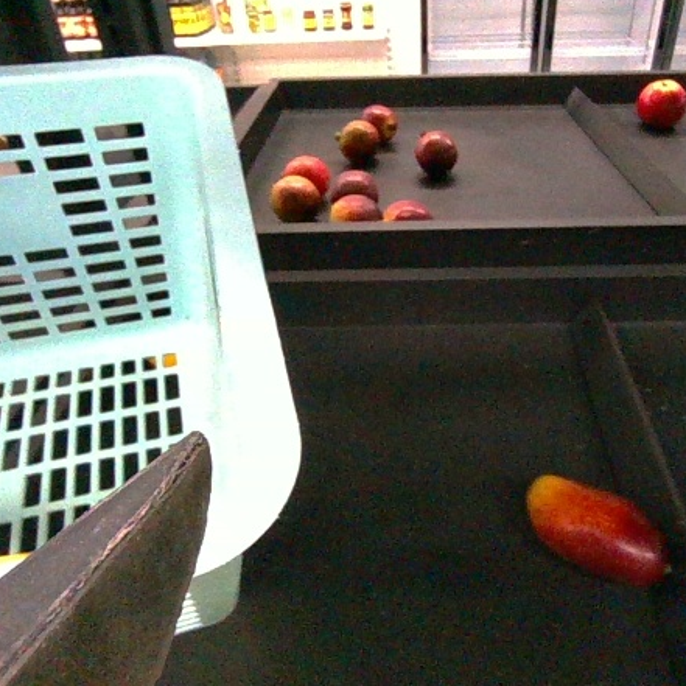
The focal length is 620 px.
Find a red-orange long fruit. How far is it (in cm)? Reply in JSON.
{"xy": [595, 528], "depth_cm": 48.5}
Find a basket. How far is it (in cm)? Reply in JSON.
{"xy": [73, 330], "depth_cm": 42.5}
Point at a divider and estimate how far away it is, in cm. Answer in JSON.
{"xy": [624, 420], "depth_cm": 58.1}
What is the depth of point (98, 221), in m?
0.379
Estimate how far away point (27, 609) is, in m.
0.063
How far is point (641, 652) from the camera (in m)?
0.454
